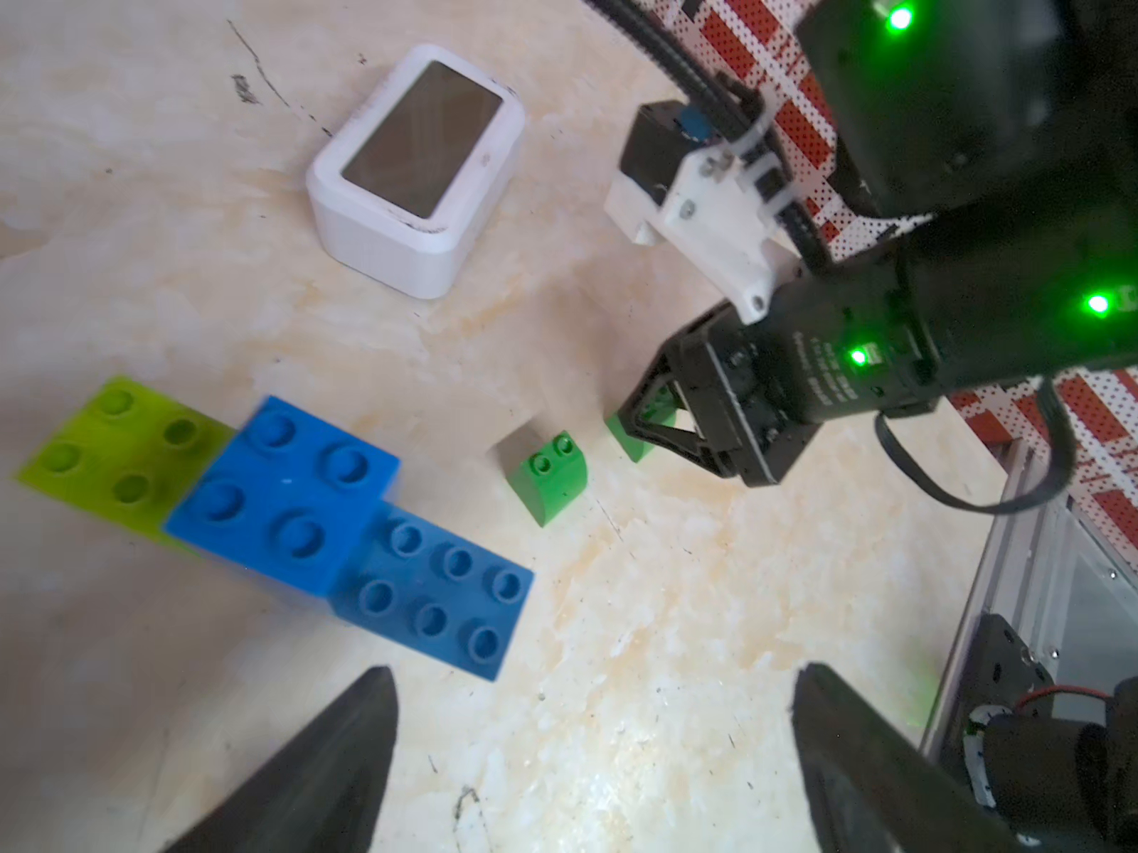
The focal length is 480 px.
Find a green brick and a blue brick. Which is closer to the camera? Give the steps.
Green brick: pixel (129, 454), depth ≈ 12.2 cm
Blue brick: pixel (282, 507), depth ≈ 9.8 cm
Compare the depths: 9.8 < 12.2
Closer to the camera: blue brick
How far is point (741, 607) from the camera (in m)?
0.290
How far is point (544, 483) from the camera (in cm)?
23.8
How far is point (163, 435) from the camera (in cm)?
12.5
